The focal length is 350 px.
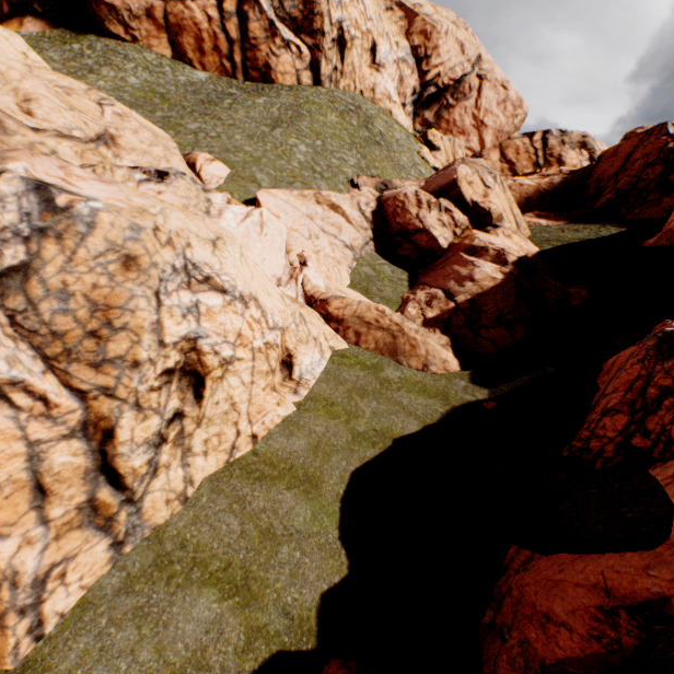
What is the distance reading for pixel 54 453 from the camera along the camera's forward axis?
23.6ft

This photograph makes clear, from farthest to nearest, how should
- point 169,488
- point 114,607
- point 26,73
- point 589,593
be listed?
point 26,73
point 169,488
point 114,607
point 589,593

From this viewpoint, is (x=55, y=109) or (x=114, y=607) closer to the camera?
(x=114, y=607)

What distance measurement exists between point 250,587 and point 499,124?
252ft

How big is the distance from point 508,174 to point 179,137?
56.7m

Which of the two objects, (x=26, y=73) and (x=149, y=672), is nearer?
(x=149, y=672)

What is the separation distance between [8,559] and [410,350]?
542 inches

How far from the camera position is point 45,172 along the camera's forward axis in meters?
8.21

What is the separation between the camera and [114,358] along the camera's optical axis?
7.62 metres

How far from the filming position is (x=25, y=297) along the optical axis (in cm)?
748

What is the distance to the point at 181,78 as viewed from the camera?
34.7m

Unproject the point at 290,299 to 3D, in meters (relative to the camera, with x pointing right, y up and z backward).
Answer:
(-2.11, 1.73, -15.98)

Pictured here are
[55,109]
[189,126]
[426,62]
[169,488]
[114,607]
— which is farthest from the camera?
[426,62]

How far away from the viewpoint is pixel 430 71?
179 ft

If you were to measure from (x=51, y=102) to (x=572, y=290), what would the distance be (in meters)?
28.7

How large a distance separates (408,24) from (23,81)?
185 ft

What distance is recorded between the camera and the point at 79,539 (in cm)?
772

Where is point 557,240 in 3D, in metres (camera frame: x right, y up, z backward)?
(18.09, 7.94, -28.50)

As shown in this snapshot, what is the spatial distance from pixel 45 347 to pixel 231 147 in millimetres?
24061

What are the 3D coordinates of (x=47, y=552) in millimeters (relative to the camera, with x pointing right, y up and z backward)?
(-5917, -4397, -7247)

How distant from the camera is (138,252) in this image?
8123 mm

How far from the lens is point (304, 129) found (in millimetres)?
32525

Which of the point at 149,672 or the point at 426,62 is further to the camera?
the point at 426,62
